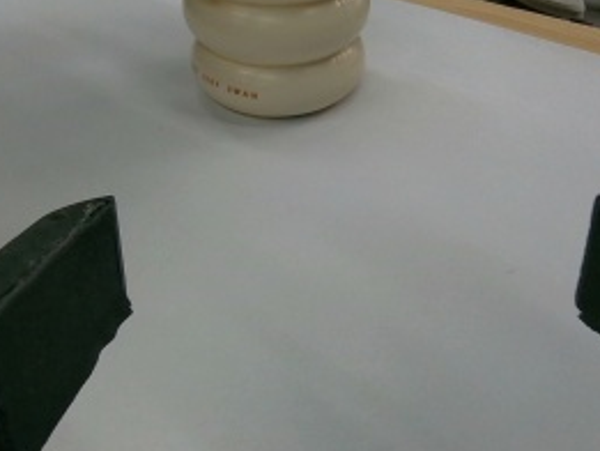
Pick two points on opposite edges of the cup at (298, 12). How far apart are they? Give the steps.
Physical size ≈ 9.4 cm
Edges: (185, 12), (366, 12)
Apparent size = 366 − 185 = 181 px
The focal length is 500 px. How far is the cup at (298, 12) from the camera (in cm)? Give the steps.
Depth = focal length × physical size / apparent size = 500 × 9.4 / 181 = 26.0 cm
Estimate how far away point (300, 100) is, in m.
0.270
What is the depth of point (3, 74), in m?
0.322
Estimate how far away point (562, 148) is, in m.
0.264
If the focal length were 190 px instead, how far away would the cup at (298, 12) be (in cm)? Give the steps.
Depth = focal length × physical size / apparent size = 190 × 9.4 / 181 = 9.9 cm
